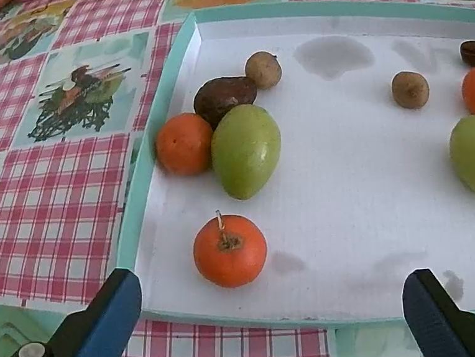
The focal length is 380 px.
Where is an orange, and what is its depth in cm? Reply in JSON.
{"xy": [184, 144], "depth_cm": 21.1}
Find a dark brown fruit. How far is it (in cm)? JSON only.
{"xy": [225, 99], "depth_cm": 22.5}
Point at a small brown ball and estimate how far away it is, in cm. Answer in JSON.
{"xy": [410, 90], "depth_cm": 23.2}
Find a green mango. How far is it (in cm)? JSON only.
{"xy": [247, 152], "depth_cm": 19.9}
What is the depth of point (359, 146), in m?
0.231
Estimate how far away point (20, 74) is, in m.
0.322
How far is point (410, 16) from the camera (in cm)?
27.3
